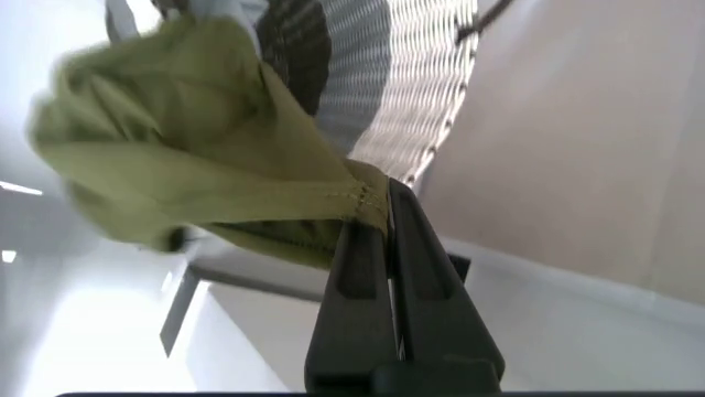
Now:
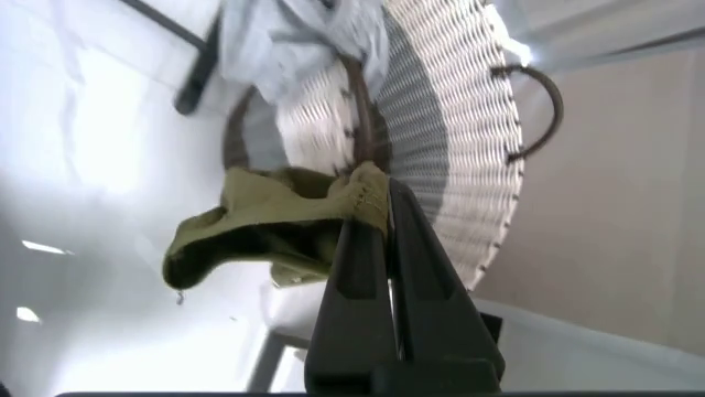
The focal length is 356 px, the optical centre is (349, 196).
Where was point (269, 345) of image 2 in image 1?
[187, 280]
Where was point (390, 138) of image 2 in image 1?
[328, 31]
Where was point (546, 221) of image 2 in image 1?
[524, 150]
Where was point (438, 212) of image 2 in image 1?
[374, 117]
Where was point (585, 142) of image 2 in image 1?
[577, 57]
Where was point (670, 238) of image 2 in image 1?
[662, 167]
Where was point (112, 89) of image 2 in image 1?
out of view
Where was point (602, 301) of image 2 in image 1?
[576, 239]
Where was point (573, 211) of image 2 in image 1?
[555, 138]
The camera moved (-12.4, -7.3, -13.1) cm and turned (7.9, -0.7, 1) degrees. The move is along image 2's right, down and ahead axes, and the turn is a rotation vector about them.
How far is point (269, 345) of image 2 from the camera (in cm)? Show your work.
Match in image 1: (187, 280)
Lens distortion: small
Without the rotation = (187, 280) rotated by (-7.9, 0.7, -1) degrees = (187, 336)
Parallax in x = 187 - 269 = -82 px
Pixels from centre = 187 - 349 = -162 px
Depth = (focal length * move right - pixels from centre * move ahead) / parallax = (356 * (-12.4) - (-162) * (-13.1)) / (-82) = (-4414.4 - 2122.2) / (-82) = -6536.6 / (-82) = 79.7 cm
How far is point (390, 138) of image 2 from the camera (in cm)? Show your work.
Match in image 1: (328, 31)
Lens distortion: small
Without the rotation = (328, 31) rotated by (-7.9, 0.7, -1) degrees = (331, 88)
Parallax in x = 331 - 390 = -59 px
Pixels from centre = 331 - 349 = -18 px
Depth = (focal length * move right - pixels from centre * move ahead) / parallax = (356 * (-12.4) - (-18) * (-13.1)) / (-59) = (-4414.4 - 235.8) / (-59) = -4650.2 / (-59) = 78.8 cm
